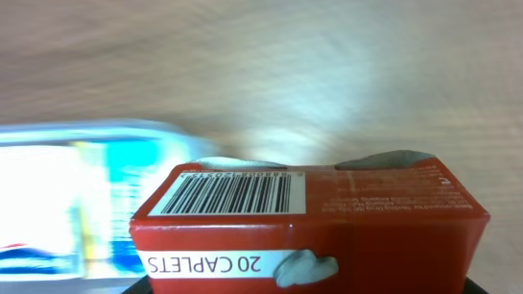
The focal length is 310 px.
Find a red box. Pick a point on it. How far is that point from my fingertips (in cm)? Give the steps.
Where the fingertips would meet: pixel (303, 261), depth ≈ 9.5 cm
Red box: pixel (320, 243), depth ≈ 5.4 cm
Ahead = object depth - fingertip depth = 5.4 - 9.5 = -4.1 cm
Right of the fingertips ≈ 0.3 cm
Down from the fingertips ≈ -1.8 cm
Total distance = sqrt(ahead^2 + right^2 + down^2) = sqrt((-4.1)^2 + 0.3^2 + (-1.8)^2) = 4.5 cm
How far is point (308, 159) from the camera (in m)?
0.276
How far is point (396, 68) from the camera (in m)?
0.267
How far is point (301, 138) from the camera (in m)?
0.276
